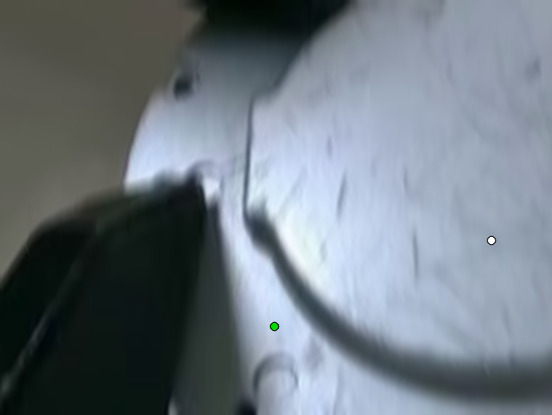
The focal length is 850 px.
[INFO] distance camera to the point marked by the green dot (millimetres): 96
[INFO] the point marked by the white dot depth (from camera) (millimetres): 91
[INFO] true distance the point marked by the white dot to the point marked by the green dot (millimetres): 26
